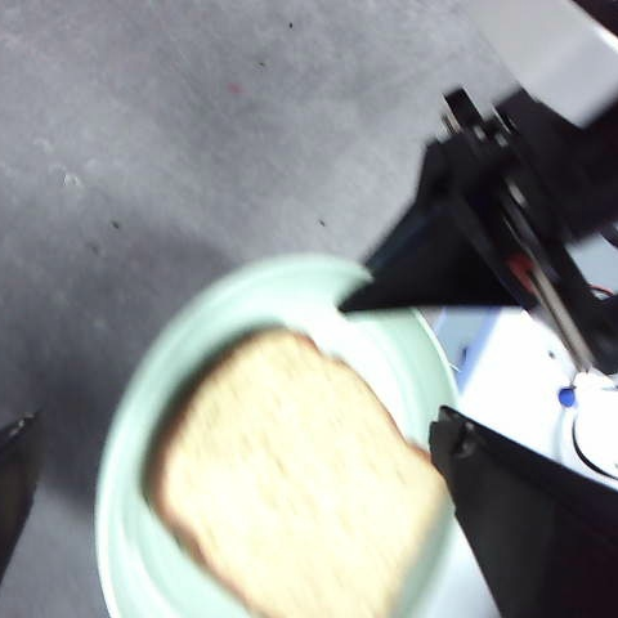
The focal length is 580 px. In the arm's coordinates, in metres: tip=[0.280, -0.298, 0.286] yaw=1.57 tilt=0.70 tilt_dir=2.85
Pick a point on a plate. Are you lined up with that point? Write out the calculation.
Plate: pixel (129, 477)
Spot straight below the gripper: (185, 453)
Error right in the image ≈ -0.020 m
Error up in the image ≈ -0.008 m
Image right, in the arm's axes = (cos(yaw), sin(yaw)) = (cos(1.57), sin(1.57)) = (0.001, 1.000)
Image up, in the arm's axes = (-sin(yaw), cos(yaw)) = (-1.000, 0.001)
Move = error right × image right + error up × image up = -0.020 × (0.001, 1.000) + (-0.008) × (-1.000, 0.001) = (0.008, -0.020) m
Target = tip + move = (0.280, -0.298) + (0.008, -0.020) = (0.288, -0.318) m
Length of the move = √(0.008² + (-0.020)²) = 0.022 m
Lined up (within 0.02 m)? 0.022 ≥ 0.02, so no
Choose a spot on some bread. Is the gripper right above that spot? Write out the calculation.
Bread: pixel (298, 488)
Spot straight below the gripper: (185, 453)
Error right in the image ≈ 0.043 m
Error up in the image ≈ -0.012 m
Image right, in the arm's axes = (cos(yaw), sin(yaw)) = (cos(1.57), sin(1.57)) = (0.001, 1.000)
Image up, in the arm's axes = (-sin(yaw), cos(yaw)) = (-1.000, 0.001)
Move = error right × image right + error up × image up = 0.043 × (0.001, 1.000) + (-0.012) × (-1.000, 0.001) = (0.012, 0.043) m
Target = tip + move = (0.280, -0.298) + (0.012, 0.043) = (0.292, -0.255) m
Length of the move = √(0.012² + 0.043²) = 0.045 m
Lined up (within 0.02 m)? 0.045 ≥ 0.02, so no
